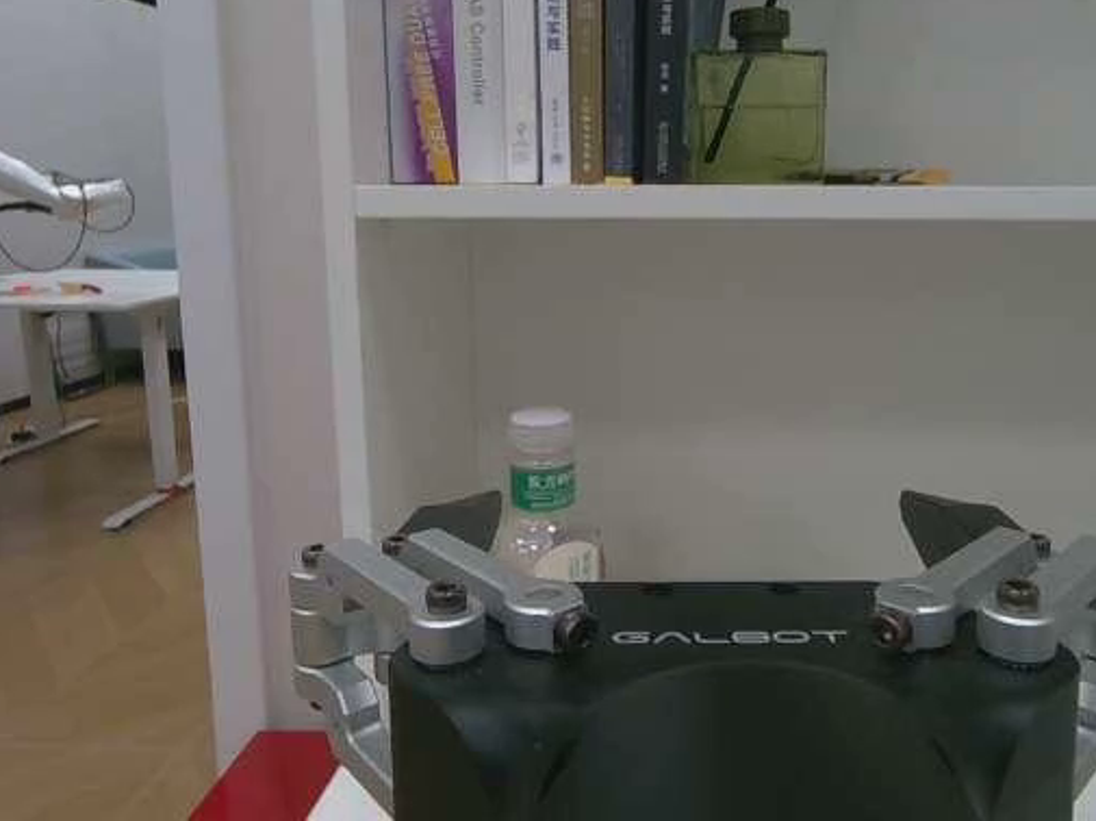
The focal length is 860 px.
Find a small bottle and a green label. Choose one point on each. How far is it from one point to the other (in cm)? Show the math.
Small bottle: at (773, 137), depth ≈ 58.0 cm
Green label: at (548, 489), depth ≈ 53.0 cm
Gap in the image plane ≈ 27.1 cm
Depth gap = 58.0 - 53.0 = 5.0 cm
Distance = √(gap in the image plane² + depth gap²) = √(27.1² + 5.0²) = 27.6 cm
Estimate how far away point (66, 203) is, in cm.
261.9
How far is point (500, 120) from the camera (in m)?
0.531
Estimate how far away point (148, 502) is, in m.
2.922
